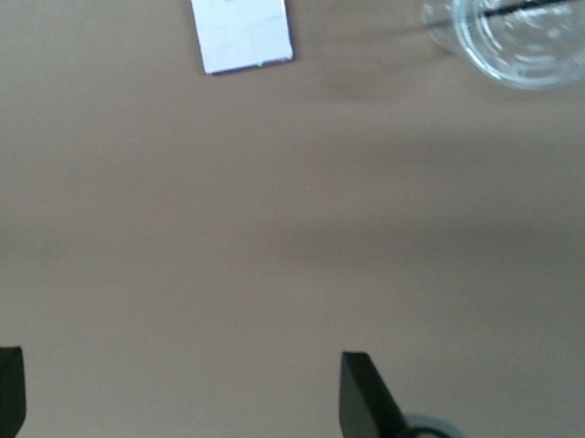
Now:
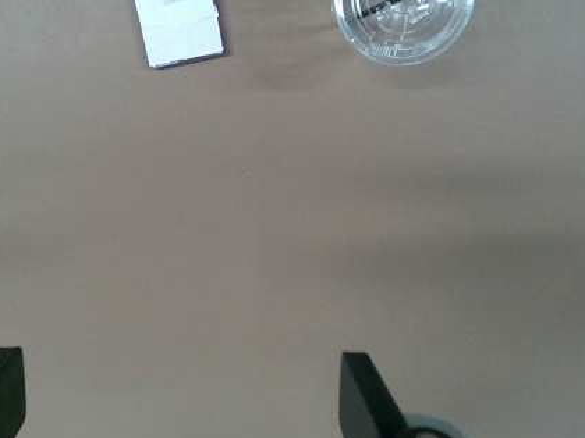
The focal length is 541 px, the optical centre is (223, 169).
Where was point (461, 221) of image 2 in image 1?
[557, 256]
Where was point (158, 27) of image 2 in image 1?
[216, 27]
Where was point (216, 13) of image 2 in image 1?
[285, 12]
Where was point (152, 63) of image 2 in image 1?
[208, 68]
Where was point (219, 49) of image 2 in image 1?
[287, 54]
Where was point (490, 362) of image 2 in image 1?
[580, 412]
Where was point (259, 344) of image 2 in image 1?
[317, 384]
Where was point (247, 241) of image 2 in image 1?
[308, 271]
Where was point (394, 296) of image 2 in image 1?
[474, 337]
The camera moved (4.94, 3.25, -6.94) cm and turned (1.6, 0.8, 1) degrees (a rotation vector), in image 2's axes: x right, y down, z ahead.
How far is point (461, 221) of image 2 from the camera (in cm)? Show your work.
In image 1: (557, 256)
Lens distortion: small
With the camera's turn undone = (557, 256) rotated by (-1.6, -0.8, -1) degrees = (550, 265)
Shift in x = 550 - 461 = 89 px
Pixels from centre = 550 - 223 = 327 px
Depth = (focal length * move right - pixels from centre * move ahead) / shift = (541 * 4.94 - 327 * (-6.94)) / 89 = (2672.54 - (-2269.38)) / 89 = 4941.92 / 89 = 55.5 cm
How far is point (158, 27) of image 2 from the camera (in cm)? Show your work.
In image 1: (216, 27)
Lens distortion: small
With the camera's turn undone = (216, 27) rotated by (-1.6, -0.8, -1) degrees = (206, 43)
Shift in x = 206 - 158 = 48 px
Pixels from centre = 206 - 223 = -17 px
Depth = (focal length * move right - pixels from centre * move ahead) / shift = (541 * 4.94 - (-17) * (-6.94)) / 48 = (2672.54 - 117.98) / 48 = 2554.56 / 48 = 53.2 cm
